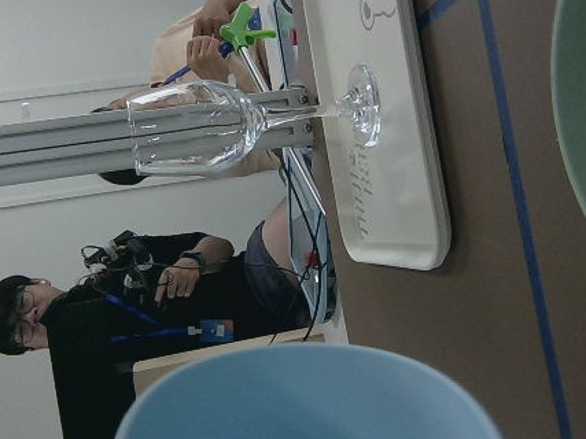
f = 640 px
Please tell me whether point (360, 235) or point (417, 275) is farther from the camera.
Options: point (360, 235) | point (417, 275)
point (360, 235)
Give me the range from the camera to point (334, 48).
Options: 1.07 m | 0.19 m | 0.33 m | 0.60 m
0.60 m
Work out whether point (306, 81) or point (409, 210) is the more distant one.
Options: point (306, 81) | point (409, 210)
point (306, 81)
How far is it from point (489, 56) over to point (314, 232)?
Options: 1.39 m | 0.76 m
0.76 m
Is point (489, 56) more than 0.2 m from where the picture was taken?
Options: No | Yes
Yes
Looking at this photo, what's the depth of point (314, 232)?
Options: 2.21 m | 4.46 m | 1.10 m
1.10 m
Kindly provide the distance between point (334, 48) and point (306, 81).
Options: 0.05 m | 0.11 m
0.11 m
